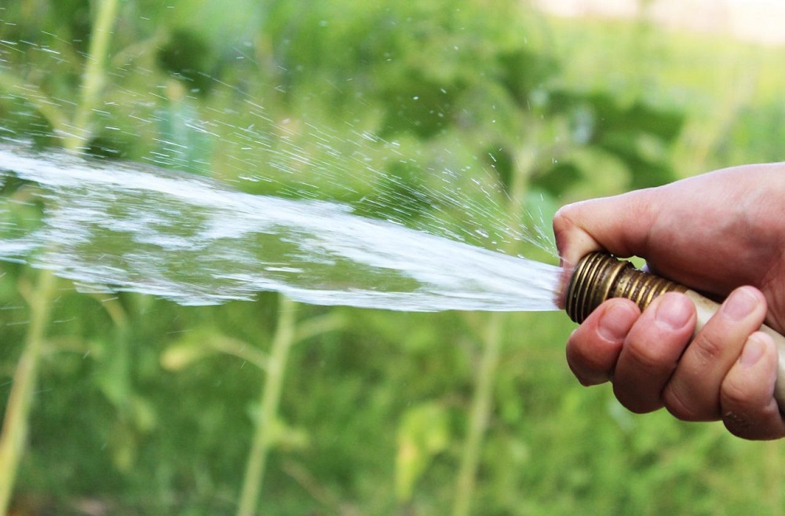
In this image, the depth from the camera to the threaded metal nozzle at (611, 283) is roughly 51 centimeters.
